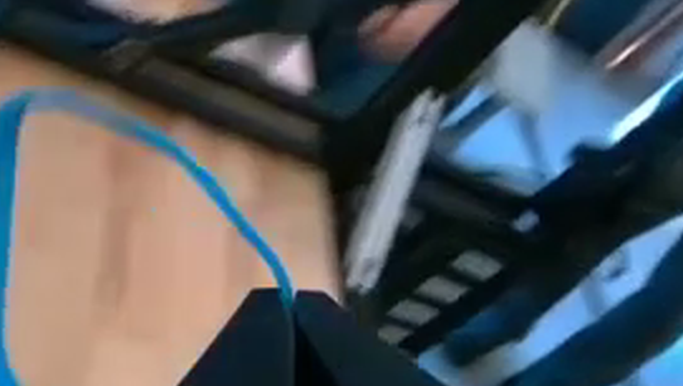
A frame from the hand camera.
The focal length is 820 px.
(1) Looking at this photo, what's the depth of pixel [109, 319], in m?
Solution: 0.474 metres
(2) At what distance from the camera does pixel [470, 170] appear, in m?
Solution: 0.785 metres
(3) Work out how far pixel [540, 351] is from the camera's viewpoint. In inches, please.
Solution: 88.4 inches
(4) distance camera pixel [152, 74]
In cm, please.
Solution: 60.7 centimetres
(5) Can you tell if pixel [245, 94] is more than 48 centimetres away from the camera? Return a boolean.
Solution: true
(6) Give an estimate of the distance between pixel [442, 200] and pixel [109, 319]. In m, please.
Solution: 0.355 metres
